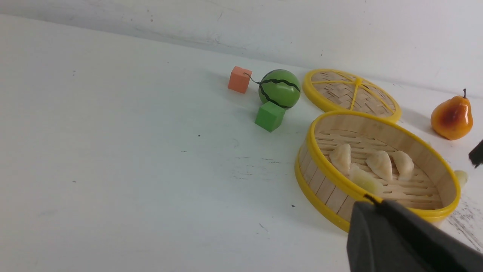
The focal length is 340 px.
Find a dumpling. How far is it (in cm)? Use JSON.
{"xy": [378, 161], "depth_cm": 51.1}
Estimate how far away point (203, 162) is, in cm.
48.3
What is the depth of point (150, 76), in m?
0.643
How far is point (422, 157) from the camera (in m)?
0.544
